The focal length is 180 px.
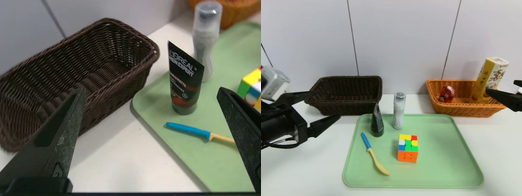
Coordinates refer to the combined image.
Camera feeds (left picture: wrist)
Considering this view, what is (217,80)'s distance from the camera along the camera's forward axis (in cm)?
35.3

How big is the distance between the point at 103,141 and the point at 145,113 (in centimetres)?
9.7

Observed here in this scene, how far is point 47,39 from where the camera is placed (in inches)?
14.41

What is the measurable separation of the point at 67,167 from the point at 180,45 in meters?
0.432

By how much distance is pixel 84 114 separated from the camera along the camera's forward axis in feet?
0.958

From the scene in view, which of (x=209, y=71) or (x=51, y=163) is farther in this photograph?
(x=209, y=71)

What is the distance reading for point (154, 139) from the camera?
31.2 centimetres

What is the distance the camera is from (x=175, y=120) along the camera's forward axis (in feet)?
1.054

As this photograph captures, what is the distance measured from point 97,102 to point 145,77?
0.115 metres

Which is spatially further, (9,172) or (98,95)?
(98,95)

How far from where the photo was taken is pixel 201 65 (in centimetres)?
22.2

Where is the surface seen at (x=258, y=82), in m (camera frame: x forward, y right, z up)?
(0.265, 0.201, 0.024)

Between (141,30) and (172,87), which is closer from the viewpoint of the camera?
(172,87)

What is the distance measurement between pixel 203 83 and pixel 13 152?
1.140ft

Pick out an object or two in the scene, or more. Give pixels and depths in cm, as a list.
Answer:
- tube [185,87]: 26.8 cm

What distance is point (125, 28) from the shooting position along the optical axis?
0.361m

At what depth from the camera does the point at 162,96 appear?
1.186 ft

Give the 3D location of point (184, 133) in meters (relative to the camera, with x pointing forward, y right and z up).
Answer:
(0.303, 0.093, -0.061)
